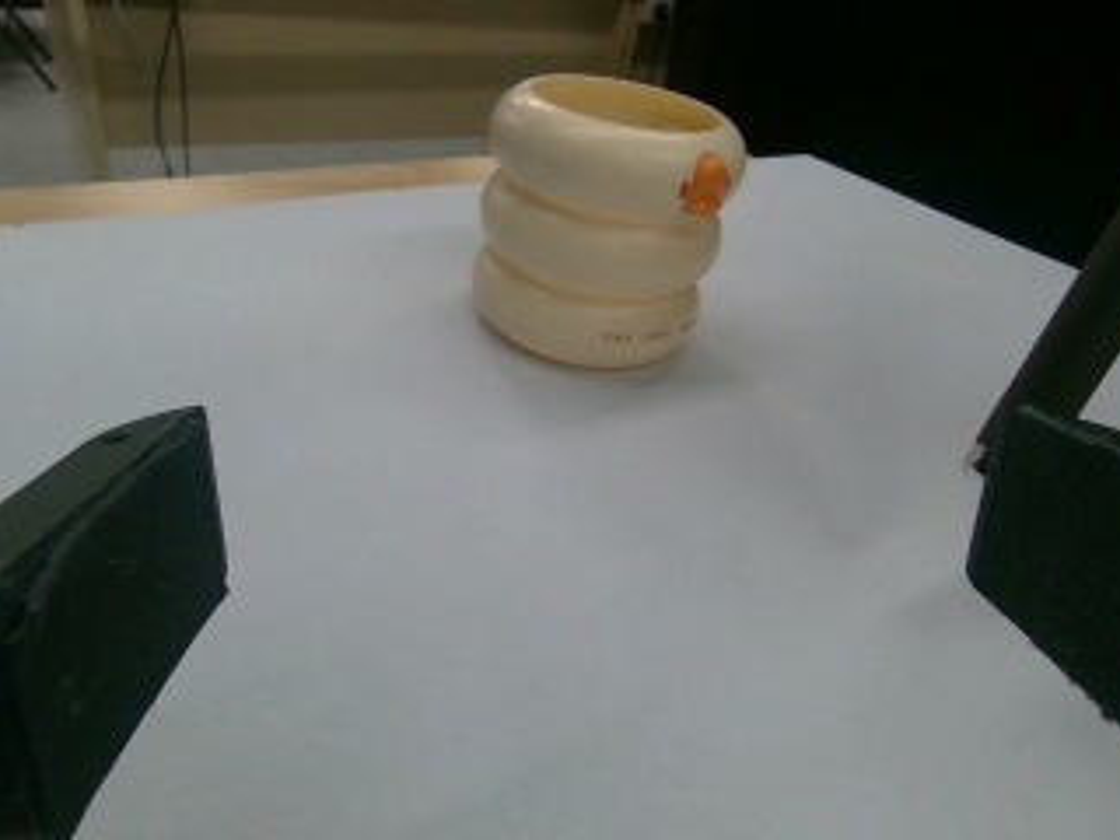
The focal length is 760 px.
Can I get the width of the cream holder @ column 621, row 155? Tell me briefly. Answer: Just about 3.8 inches.
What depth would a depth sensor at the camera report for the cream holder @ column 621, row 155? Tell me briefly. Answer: Approximately 10.6 inches.
